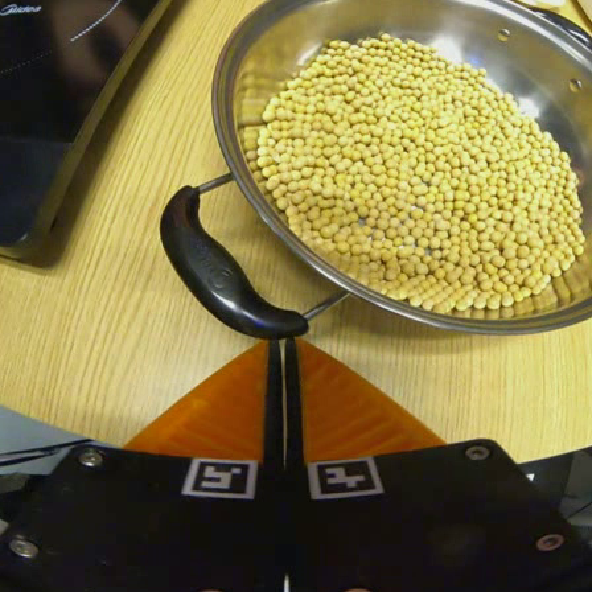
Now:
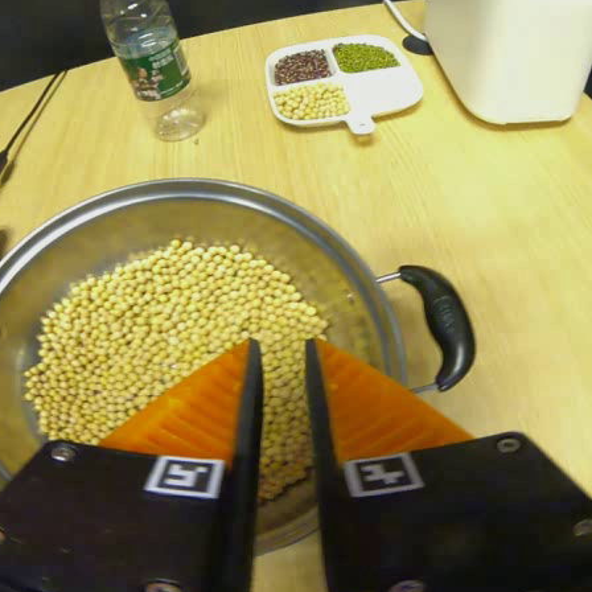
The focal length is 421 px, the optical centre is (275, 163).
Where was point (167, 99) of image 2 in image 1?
out of view
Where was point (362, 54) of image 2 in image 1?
out of view
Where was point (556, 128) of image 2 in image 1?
out of view
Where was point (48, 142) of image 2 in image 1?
out of view
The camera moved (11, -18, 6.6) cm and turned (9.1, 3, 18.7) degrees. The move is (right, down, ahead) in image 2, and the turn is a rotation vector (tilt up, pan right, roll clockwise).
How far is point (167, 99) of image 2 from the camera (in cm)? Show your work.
Same point in image 1: out of view, so can't triangulate
Depth ~ 38.2 cm
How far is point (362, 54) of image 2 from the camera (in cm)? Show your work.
Same point in image 1: out of view, so can't triangulate
Depth ~ 45.8 cm
